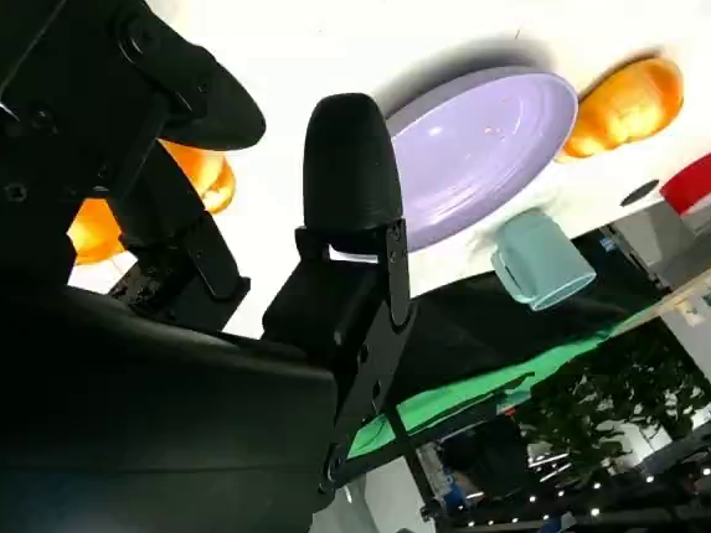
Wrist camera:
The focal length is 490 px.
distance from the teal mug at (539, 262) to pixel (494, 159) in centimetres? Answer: Approximately 17.9 centimetres.
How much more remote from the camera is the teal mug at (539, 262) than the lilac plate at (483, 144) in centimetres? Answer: Approximately 15.9 centimetres.
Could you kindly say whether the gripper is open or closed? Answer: The gripper appears to be open, with its black fingers spread apart.
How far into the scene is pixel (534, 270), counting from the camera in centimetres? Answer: Approximately 52.0 centimetres.
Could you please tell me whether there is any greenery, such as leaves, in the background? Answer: Yes, there is dark green foliage in the background.
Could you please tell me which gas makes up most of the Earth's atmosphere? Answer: Nitrogen
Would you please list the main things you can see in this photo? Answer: I can see a black gripper, a lilac plate, a pale teal mug, some golden-orange bread-like items, a red object at the edge, a strip of green material and some foliage.
